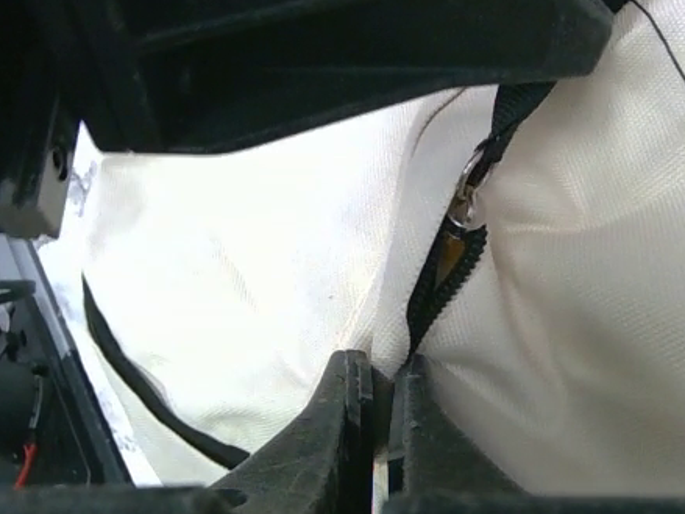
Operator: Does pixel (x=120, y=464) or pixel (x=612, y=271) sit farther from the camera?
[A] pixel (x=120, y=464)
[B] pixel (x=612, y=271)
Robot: A
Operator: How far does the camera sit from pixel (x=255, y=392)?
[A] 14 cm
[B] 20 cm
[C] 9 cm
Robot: B
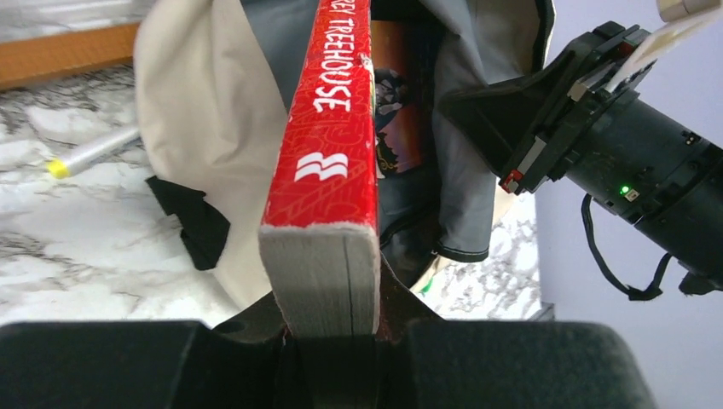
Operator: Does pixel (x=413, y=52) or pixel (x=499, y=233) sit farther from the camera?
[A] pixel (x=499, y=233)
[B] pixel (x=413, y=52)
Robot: A
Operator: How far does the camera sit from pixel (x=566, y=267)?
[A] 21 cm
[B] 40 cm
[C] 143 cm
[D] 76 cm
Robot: D
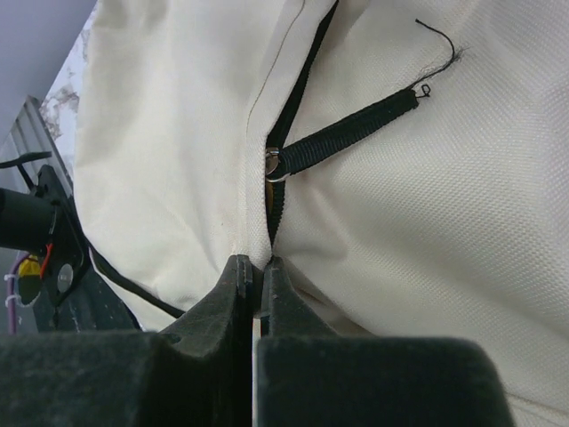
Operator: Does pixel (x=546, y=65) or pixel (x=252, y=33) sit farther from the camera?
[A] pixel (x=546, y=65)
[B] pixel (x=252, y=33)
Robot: B
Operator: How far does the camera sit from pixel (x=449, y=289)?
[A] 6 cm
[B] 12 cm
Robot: B
